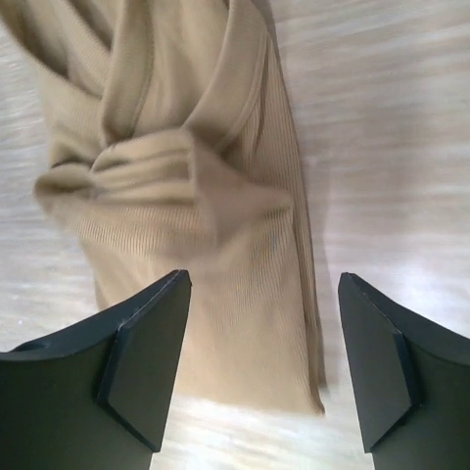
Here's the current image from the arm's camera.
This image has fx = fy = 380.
Q: How much more forward travel do the fingers need to be level with the tan cloth at pixel (174, 173)? Reply in plain English.
A: Close to 0.056 m.
Q: what sideways move puts the gripper in line with the tan cloth at pixel (174, 173)? Reply in plain English.
A: Maybe 0.042 m to the left.
